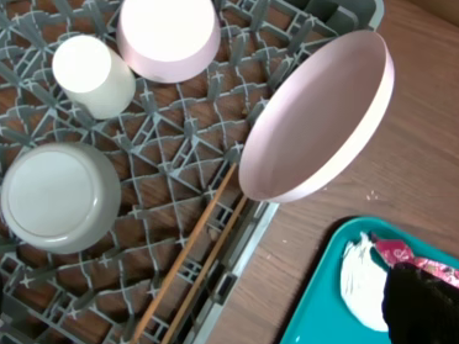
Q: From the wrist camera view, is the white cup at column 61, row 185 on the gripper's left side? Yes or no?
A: Yes.
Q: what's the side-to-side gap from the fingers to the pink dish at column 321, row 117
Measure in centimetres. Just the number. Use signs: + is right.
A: 12.2
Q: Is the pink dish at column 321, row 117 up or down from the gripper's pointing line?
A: down
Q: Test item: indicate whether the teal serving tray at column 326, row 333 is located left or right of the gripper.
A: right
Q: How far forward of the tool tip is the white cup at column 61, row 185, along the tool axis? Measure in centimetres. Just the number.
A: 24.8
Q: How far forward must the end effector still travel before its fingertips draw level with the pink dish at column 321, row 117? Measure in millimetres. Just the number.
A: 285
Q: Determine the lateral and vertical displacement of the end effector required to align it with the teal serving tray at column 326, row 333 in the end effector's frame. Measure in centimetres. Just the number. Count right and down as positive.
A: [14.8, 32.5]
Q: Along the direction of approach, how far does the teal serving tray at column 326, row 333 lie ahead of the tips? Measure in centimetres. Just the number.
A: 23.6
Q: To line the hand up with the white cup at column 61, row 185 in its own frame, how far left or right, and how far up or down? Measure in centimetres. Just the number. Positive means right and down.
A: [-12.6, 13.5]
